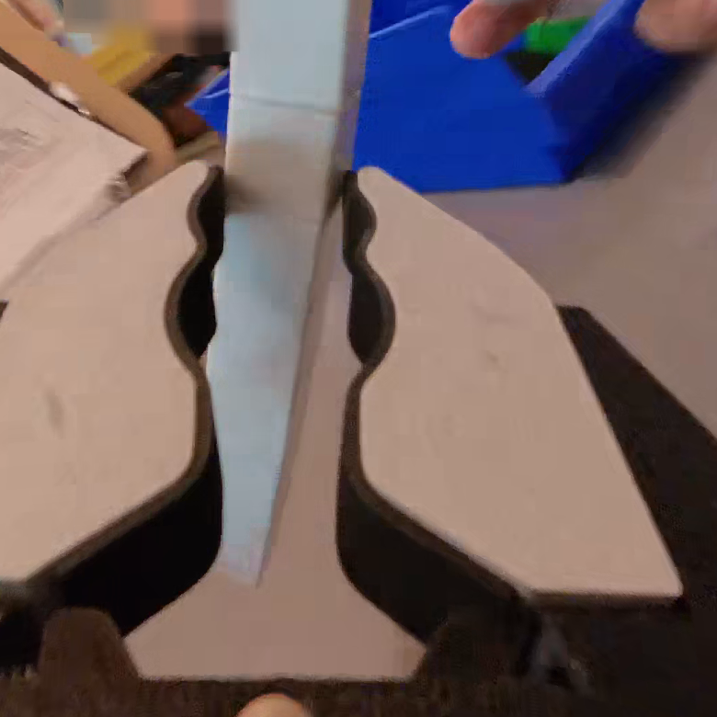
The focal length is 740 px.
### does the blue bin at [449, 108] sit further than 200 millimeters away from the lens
Yes.

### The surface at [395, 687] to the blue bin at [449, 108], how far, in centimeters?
About 31.5 centimeters.

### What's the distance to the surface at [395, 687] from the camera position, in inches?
About 2.3 inches.

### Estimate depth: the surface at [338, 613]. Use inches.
About 9.6 inches.

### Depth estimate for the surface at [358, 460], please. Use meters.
About 0.076 meters.

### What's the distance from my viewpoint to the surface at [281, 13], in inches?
About 4.3 inches.

